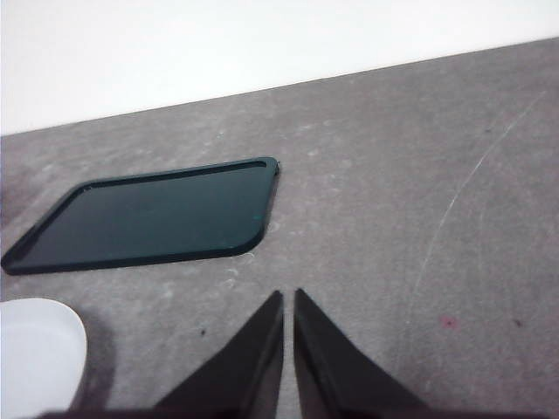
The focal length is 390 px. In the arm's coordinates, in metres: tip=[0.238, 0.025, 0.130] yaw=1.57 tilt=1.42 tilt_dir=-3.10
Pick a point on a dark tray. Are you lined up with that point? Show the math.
Dark tray: at (148, 218)
Going straight down, the gripper lands: below the image
Offset right in the image ≈ -0.169 m
Offset up in the image ≈ 0.253 m
Image right, in the arm's axes = (cos(yaw), sin(yaw)) = (cos(1.57), sin(1.57)) = (0.001, 1.000)
Image up, in the arm's axes = (-sin(yaw), cos(yaw)) = (-1.000, 0.001)
Move = offset right * image right + offset up * image up = -0.169 * (0.001, 1.000) + 0.253 * (-1.000, 0.001) = (-0.253, -0.169) m
Target = tip + move = (0.238, 0.025) + (-0.253, -0.169) = (-0.015, -0.144) m
Distance to move = sqrt((-0.253)^2 + (-0.169)^2) = 0.304 m
Lined up (within 0.02 m)? 0.304 >= 0.02, so no
